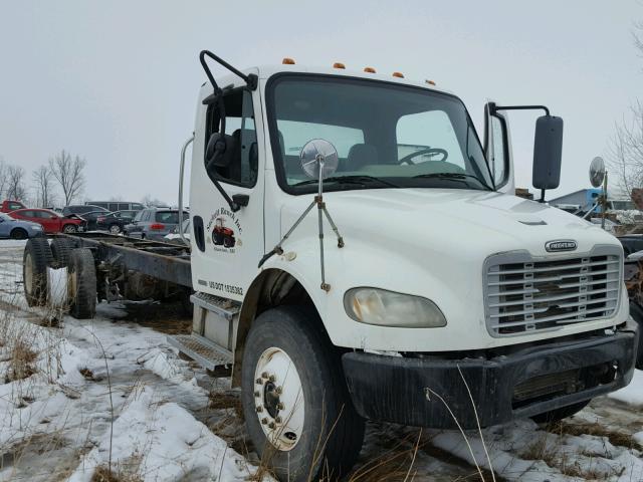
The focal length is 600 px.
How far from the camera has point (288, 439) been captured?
3.23 meters

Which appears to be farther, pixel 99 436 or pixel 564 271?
pixel 99 436

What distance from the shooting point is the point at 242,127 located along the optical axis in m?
3.99

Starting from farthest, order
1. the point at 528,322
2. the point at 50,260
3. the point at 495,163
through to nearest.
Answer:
the point at 50,260
the point at 495,163
the point at 528,322

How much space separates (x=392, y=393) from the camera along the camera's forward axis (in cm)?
275

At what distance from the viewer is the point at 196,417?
441 centimetres

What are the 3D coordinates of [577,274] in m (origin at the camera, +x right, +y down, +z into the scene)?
(1.30, 0.17, 3.07)

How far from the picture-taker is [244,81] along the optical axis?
393cm

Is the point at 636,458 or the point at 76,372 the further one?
the point at 76,372

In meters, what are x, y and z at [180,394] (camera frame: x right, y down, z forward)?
(-1.16, 1.26, 4.94)

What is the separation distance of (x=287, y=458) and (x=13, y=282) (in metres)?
10.2

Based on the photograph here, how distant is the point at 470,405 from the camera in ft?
8.74

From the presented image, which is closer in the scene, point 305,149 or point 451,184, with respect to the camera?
point 305,149

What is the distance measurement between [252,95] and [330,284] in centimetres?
158

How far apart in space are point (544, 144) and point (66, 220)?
31.6 meters

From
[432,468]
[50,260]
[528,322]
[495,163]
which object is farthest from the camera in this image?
[50,260]

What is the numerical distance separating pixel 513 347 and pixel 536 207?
116cm

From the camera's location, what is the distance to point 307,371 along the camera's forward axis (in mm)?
3025

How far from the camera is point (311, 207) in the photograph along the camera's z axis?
3.21 meters

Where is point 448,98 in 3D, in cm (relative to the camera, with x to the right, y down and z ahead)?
(96, -108, 456)

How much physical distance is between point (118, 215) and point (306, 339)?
37.6 meters

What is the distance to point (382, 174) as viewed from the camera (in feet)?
12.4

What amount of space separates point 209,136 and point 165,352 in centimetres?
274
